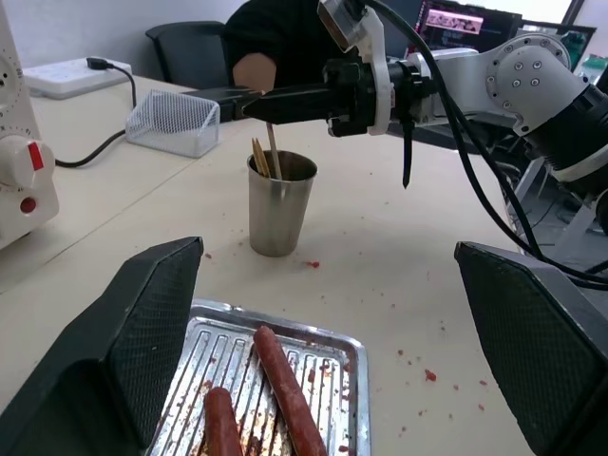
| larger camera distance the cup at pixel x=277, y=204 or pixel x=246, y=48 | Pixel x=246, y=48. |
| depth order pixel x=135, y=41 vs the wooden skewer at pixel x=275, y=156 - farther | Pixel x=135, y=41. |
| camera depth of pixel x=403, y=259 | 362 mm. |
| pixel x=188, y=345 depth estimate | 243 mm. |
